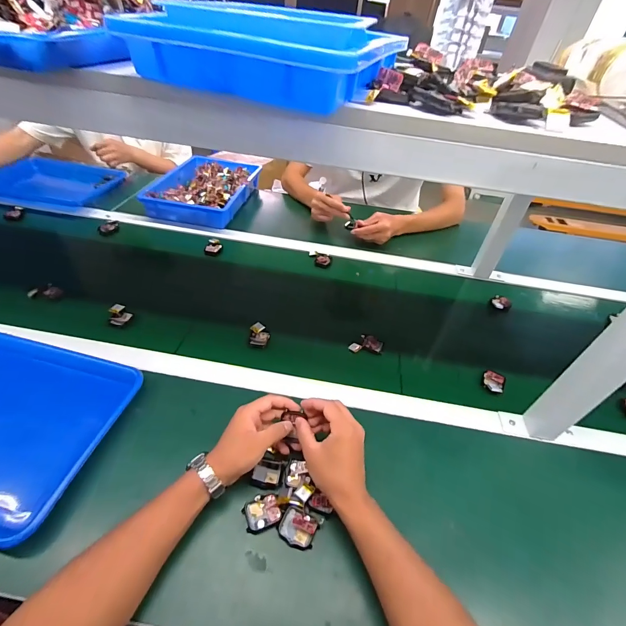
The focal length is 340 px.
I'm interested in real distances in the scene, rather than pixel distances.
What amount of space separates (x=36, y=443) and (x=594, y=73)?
0.895 metres

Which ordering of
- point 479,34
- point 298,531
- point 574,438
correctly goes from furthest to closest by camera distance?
1. point 574,438
2. point 479,34
3. point 298,531

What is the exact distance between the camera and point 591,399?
0.459 metres

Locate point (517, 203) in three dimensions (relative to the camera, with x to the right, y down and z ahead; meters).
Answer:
(0.435, -0.234, 0.720)

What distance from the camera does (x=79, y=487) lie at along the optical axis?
0.447 metres

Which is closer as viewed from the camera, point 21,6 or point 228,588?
point 21,6

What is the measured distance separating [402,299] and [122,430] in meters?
0.638

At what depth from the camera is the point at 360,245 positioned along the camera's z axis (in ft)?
3.172

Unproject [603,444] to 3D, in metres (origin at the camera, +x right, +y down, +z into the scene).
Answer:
(0.454, 0.205, 0.530)

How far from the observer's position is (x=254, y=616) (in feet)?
1.190

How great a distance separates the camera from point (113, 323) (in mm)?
635

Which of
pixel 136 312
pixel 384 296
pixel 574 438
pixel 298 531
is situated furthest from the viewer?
pixel 384 296

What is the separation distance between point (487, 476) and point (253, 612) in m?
0.356

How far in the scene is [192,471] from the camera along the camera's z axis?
41.1 cm

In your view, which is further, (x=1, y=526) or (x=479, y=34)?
(x=479, y=34)

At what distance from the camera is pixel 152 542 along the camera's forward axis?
0.370m

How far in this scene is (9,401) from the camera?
0.513 meters

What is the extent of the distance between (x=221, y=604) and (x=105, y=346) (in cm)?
69.0

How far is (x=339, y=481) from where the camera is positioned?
39.4 centimetres

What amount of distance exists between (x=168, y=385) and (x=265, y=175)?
189.4 cm

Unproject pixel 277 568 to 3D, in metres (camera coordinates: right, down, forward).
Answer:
(-0.040, 0.293, 0.391)

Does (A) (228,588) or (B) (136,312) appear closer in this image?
(A) (228,588)

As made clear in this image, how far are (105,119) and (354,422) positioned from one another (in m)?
0.434
